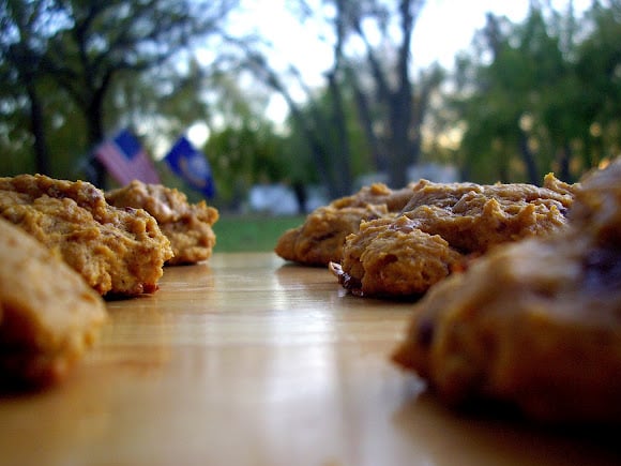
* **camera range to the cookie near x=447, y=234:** 22.8 cm
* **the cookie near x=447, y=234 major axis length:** 6.3 cm
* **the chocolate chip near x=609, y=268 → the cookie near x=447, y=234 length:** 4.9 cm
